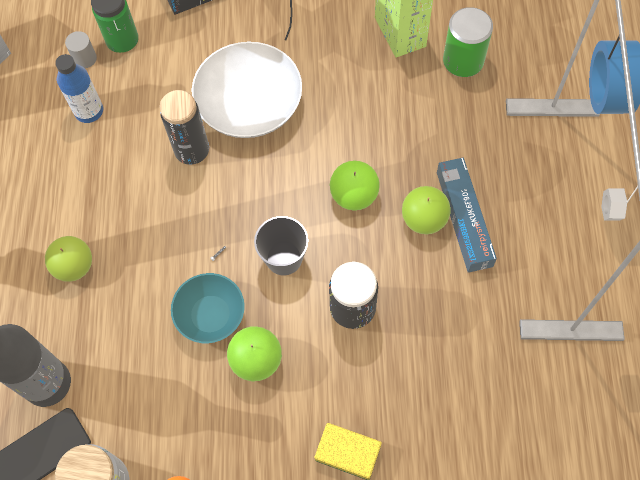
> Estimate the camera's range to the bowl at (207, 308).
[A] 4.54 m
[B] 2.12 m
[C] 3.10 m
[D] 1.45 m
[D] 1.45 m
> Looking at this photo, what's the depth of the cup at (281, 244)?
[A] 3.21 m
[B] 1.49 m
[C] 0.69 m
[B] 1.49 m
> Which sits closer to the camera, the spot at pixel (36, 1) or the spot at pixel (212, 299), in this frame?
[A] the spot at pixel (36, 1)
[B] the spot at pixel (212, 299)
[B] the spot at pixel (212, 299)
> camera to the can at (467, 41) distance pls
[A] 1.51 m
[B] 1.04 m
[A] 1.51 m
